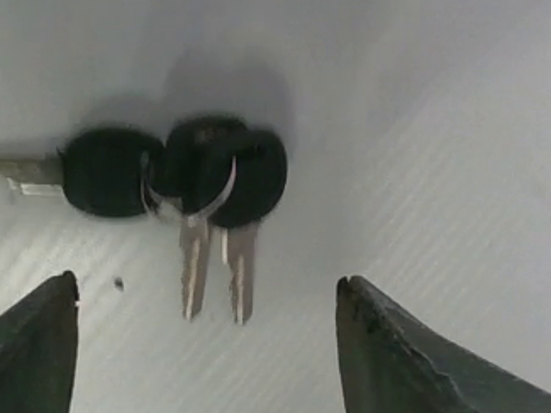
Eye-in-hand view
Give me the depth of pixel (197, 330). Measure in centimetres. Format: JSON Answer: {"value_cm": 18.7}
What's the straight distance from pixel (400, 126) over to pixel (331, 379)? Measure in centimetres. Format: JSON Answer: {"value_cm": 7.2}
I need to know: is pixel (400, 126) over 30 cm from the camera? Format: JSON Answer: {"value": false}
Measure pixel (202, 224) to pixel (197, 330), straight line. Measure in centimetres. Format: JSON Answer: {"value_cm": 3.1}
